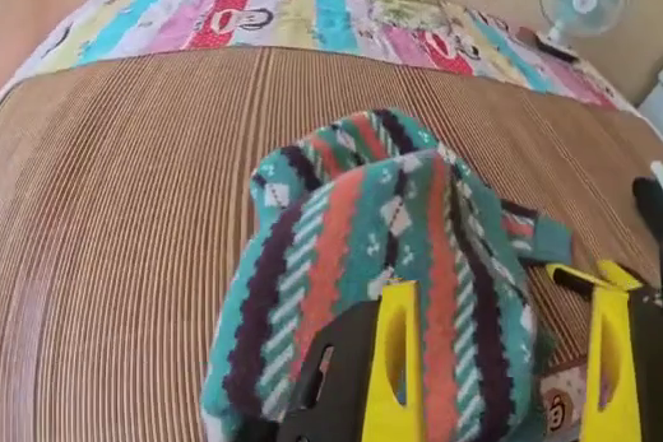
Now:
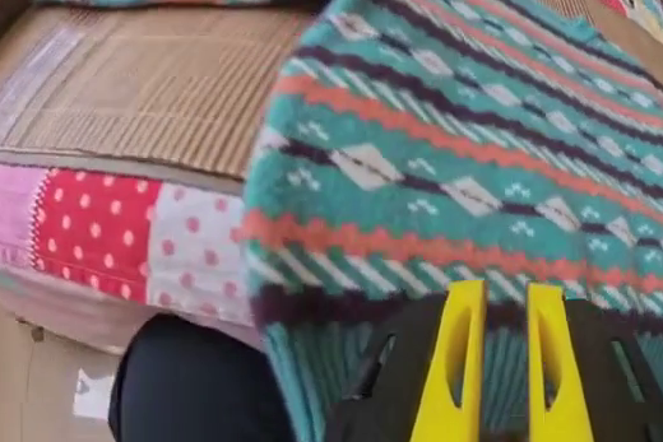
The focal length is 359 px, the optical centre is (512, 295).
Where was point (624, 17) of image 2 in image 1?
[471, 77]
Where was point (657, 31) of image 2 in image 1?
[507, 71]
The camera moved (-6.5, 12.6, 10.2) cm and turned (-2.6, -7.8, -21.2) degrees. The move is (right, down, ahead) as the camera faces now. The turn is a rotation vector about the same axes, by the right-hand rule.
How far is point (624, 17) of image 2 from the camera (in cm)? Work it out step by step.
Same point in image 1: (471, 77)
Lens distortion: too large to triangulate
Depth ≈ 82.0 cm
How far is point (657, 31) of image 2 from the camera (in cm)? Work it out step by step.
Same point in image 1: (507, 71)
Lens distortion: too large to triangulate
Depth ≈ 94.8 cm
